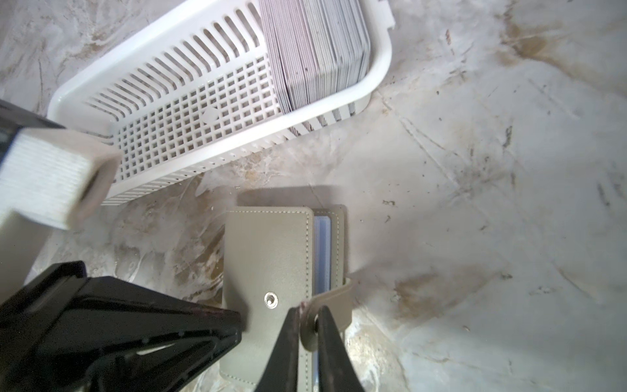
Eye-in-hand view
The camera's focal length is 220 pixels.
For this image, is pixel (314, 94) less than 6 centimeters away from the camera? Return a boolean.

False

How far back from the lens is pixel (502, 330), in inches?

4.5 inches

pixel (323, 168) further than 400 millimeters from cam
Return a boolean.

False

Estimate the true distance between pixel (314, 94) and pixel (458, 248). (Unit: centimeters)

11.2 centimeters

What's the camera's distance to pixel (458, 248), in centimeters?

12.4 centimeters

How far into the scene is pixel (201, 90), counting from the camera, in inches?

7.6 inches

